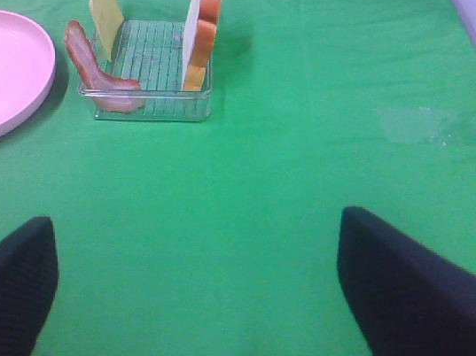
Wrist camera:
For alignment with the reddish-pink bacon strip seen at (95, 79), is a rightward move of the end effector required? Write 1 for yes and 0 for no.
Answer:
0
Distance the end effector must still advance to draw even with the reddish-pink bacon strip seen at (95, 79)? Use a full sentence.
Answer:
The forward distance from the fingertips along the gripper's pointing direction to the reddish-pink bacon strip seen at (95, 79) is 0.335 meters.
